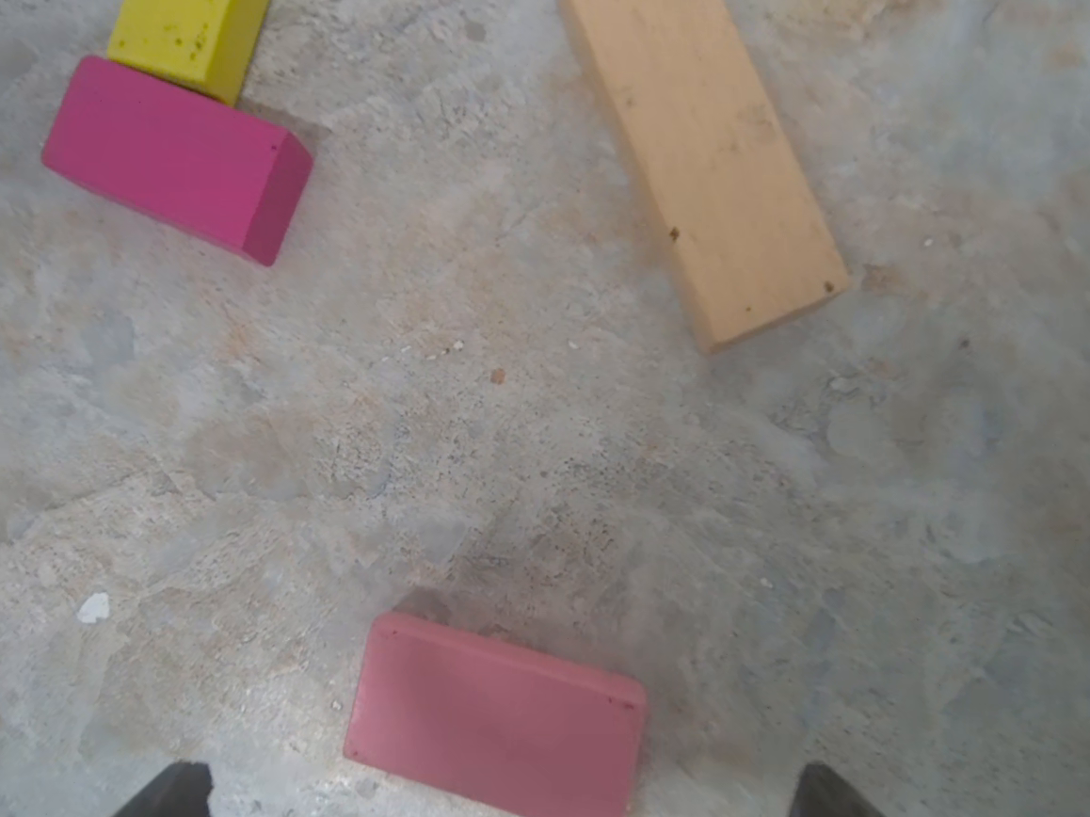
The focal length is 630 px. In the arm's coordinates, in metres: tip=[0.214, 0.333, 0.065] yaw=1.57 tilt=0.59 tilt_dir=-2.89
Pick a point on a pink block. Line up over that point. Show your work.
Pink block: pixel (512, 727)
Spot straight below the gripper: (527, 709)
Gap right in the image ≈ -0.003 m
Gap up in the image ≈ -0.004 m
Image right, in the arm's axes = (cos(yaw), sin(yaw)) = (cos(1.57), sin(1.57)) = (0.001, 1.000)
Image up, in the arm's axes = (-sin(yaw), cos(yaw)) = (-1.000, 0.001)
Move = gap right · image right + gap up · image up = -0.003 · (0.001, 1.000) + (-0.004) · (-1.000, 0.001) = (0.004, -0.003) m
Goal = tip + move = (0.214, 0.333) + (0.004, -0.003) = (0.218, 0.330) m
Distance to move = √(0.004² + (-0.003)²) = 0.005 m
Already lined up (within 0.02 m)? 0.005 < 0.02, so yes
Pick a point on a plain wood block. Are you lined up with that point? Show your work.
Plain wood block: pixel (656, 40)
Spot straight below the gripper: (527, 709)
Gap right in the image ≈ 0.028 m
Gap up in the image ≈ 0.135 m
Image right, in the arm's axes = (cos(yaw), sin(yaw)) = (cos(1.57), sin(1.57)) = (0.001, 1.000)
Image up, in the arm's axes = (-sin(yaw), cos(yaw)) = (-1.000, 0.001)
Move = gap right · image right + gap up · image up = 0.028 · (0.001, 1.000) + 0.135 · (-1.000, 0.001) = (-0.135, 0.028) m
Goal = tip + move = (0.214, 0.333) + (-0.135, 0.028) = (0.079, 0.361) m
Distance to move = √((-0.135)² + 0.028²) = 0.138 m
Lined up (within 0.02 m)? 0.138 ≥ 0.02, so no
